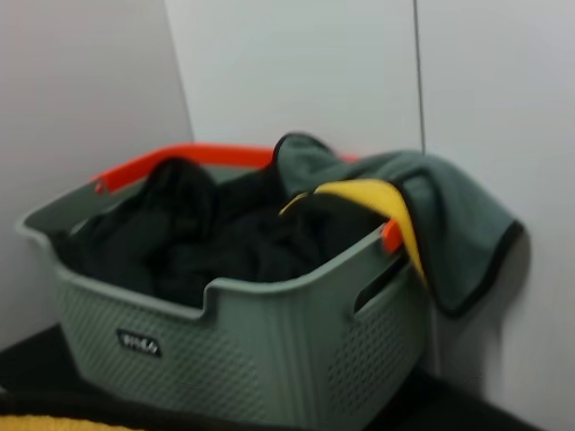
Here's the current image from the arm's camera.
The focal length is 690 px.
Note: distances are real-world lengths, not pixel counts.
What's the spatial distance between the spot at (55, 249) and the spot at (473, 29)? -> approximately 0.432 m
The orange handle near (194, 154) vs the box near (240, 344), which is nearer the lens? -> the box
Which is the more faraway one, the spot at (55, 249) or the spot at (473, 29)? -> the spot at (55, 249)
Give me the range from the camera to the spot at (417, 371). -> approximately 0.691 m
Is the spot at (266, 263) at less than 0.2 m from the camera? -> no
